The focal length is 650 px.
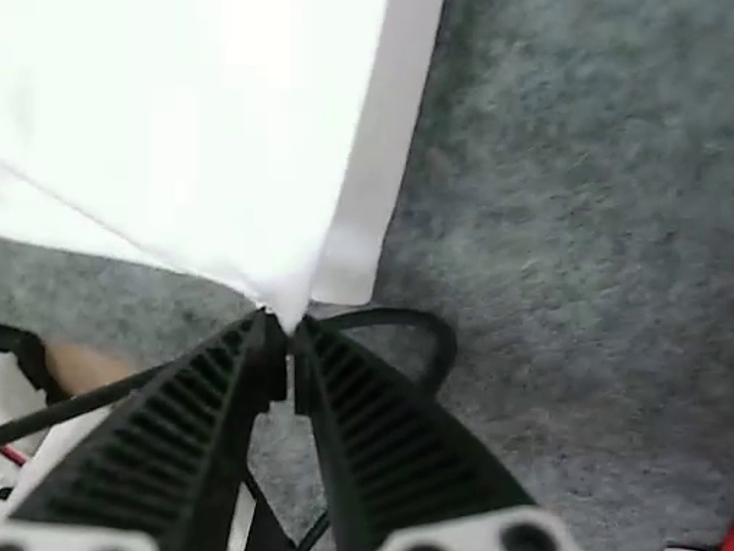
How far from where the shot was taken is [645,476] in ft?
0.609

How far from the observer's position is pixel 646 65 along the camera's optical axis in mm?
124

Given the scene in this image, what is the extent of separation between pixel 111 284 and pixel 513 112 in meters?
0.106

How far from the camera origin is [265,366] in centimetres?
12.4

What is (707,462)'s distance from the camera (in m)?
0.180

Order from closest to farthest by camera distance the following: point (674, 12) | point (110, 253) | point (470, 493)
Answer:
point (470, 493) < point (674, 12) < point (110, 253)

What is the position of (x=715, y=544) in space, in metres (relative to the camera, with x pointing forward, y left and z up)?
(0.197, -0.099, -0.076)

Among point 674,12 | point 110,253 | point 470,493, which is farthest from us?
point 110,253

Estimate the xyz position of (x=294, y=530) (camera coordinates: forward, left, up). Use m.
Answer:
(0.215, 0.024, -0.081)

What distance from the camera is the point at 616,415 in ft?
0.571

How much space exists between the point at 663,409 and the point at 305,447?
0.317 feet

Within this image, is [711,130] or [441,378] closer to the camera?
[711,130]

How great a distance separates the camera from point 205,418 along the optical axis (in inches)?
3.91

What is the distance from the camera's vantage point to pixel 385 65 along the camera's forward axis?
12.8cm

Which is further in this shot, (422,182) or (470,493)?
(422,182)

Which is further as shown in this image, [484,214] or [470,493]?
[484,214]

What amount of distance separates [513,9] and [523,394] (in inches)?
3.78

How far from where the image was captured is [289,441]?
19.4cm

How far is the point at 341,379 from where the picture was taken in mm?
111

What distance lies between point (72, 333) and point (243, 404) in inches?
3.51

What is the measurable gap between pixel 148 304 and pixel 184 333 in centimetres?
1.2

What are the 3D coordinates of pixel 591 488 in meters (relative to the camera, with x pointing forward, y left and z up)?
(0.190, -0.062, -0.059)
